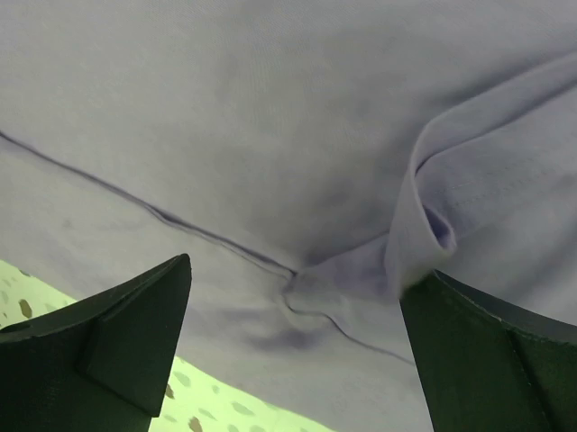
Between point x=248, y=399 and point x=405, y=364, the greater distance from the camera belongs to point x=248, y=399.
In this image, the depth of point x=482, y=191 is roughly 13.2 cm.
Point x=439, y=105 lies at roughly 12.8 cm from the camera.
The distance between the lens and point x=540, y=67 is 11.5 cm.
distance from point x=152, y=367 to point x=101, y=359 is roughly 3.2 cm
